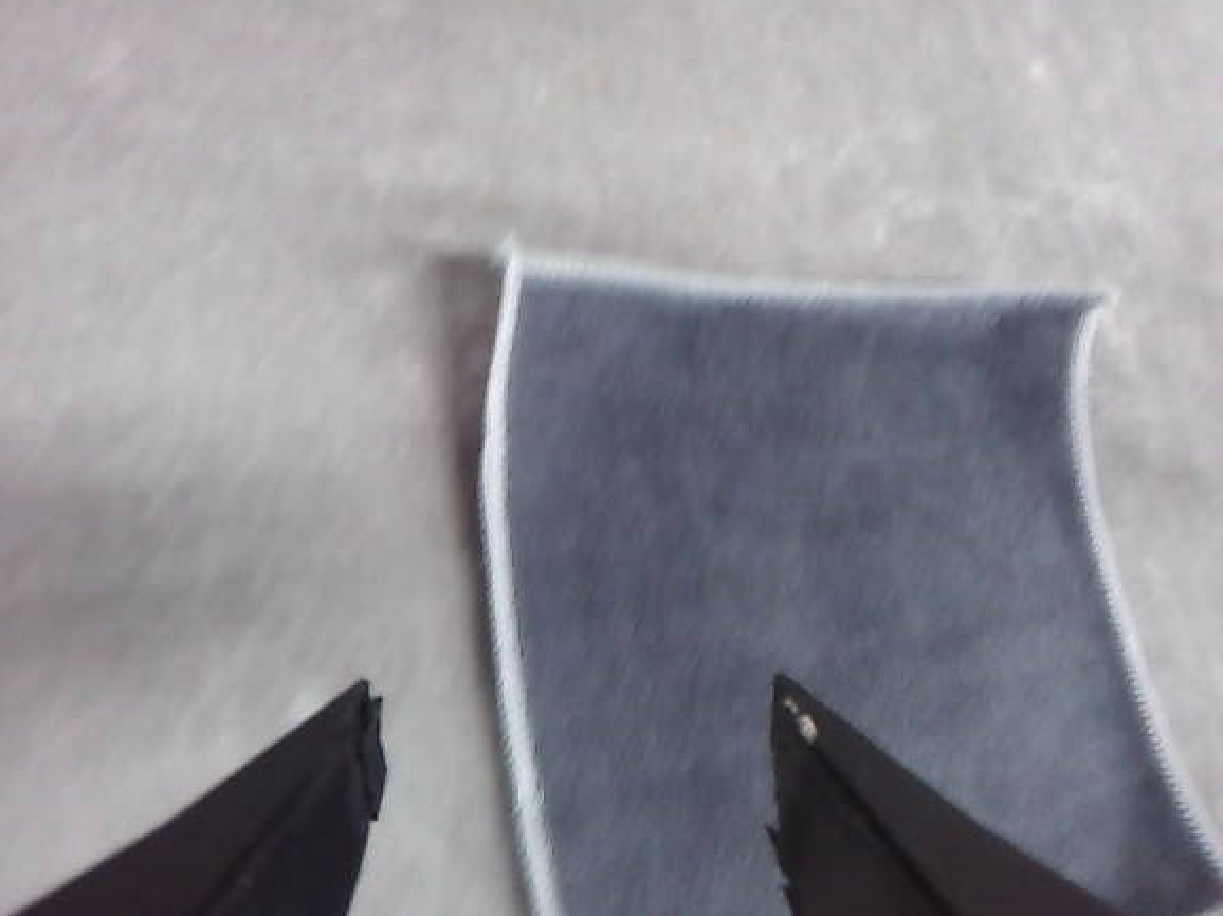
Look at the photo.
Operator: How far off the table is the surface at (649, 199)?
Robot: Its height is 0.000m.
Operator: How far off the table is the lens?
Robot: The camera is at 0.225m.
